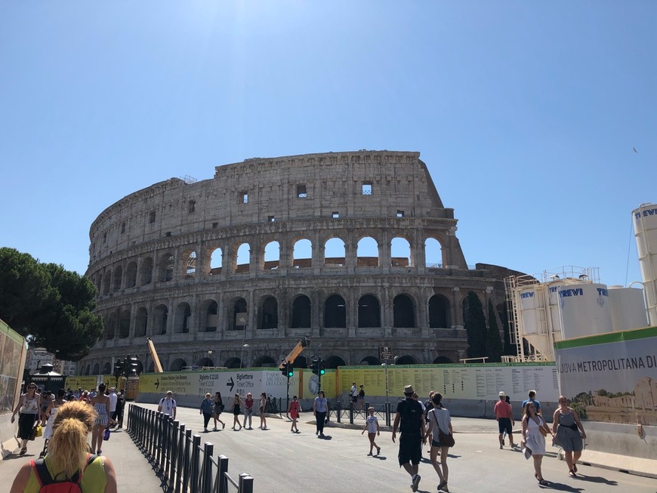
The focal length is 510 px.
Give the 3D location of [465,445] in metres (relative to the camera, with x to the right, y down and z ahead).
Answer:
(3.98, 5.77, 14.80)

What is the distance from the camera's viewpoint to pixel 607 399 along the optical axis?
36.6 ft

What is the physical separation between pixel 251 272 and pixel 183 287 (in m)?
6.68

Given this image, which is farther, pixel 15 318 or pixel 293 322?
pixel 293 322

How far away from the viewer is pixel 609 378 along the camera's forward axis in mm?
11102

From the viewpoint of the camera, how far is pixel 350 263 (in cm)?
4056

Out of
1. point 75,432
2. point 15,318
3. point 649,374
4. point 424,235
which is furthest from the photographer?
point 424,235

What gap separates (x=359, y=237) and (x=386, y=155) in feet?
24.1

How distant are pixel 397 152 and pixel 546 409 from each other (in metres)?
26.0

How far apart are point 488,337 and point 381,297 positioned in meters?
8.25

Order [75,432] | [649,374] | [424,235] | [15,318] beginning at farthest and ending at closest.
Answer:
[424,235] → [15,318] → [649,374] → [75,432]

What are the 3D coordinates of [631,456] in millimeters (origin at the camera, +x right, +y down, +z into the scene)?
(6111, 4231, 10273)

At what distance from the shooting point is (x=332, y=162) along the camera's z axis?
42.8 m

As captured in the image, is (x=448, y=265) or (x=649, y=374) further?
(x=448, y=265)

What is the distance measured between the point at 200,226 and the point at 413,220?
18.8 m

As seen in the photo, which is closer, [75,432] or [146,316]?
[75,432]

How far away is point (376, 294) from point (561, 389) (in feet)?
88.5

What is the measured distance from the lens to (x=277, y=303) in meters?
41.6

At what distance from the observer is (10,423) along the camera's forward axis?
42.6ft

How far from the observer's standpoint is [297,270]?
41.1 metres

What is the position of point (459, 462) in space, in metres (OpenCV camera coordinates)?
(2.96, 4.88, 11.51)

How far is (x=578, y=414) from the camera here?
1193 centimetres

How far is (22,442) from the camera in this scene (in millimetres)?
11852
